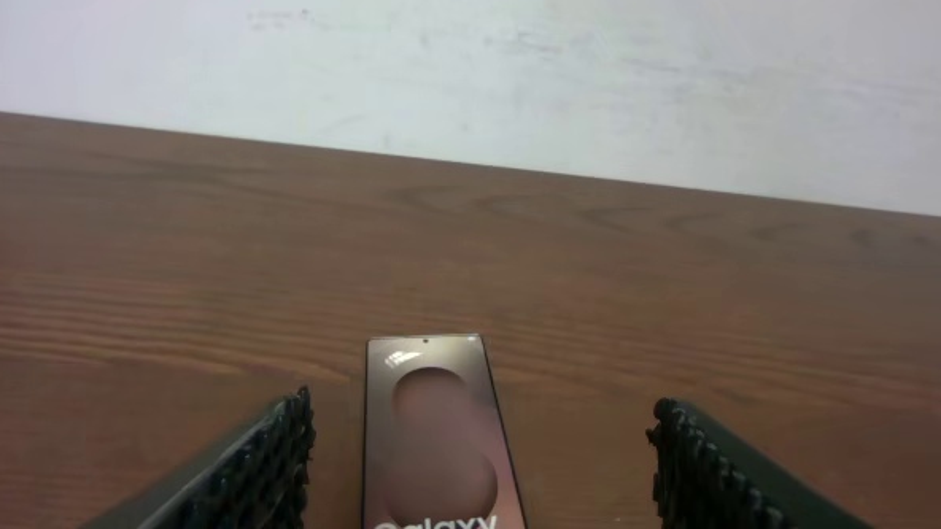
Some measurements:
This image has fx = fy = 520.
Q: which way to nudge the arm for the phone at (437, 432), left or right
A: Left.
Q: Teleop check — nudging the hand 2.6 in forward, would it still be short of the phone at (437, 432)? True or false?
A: True.
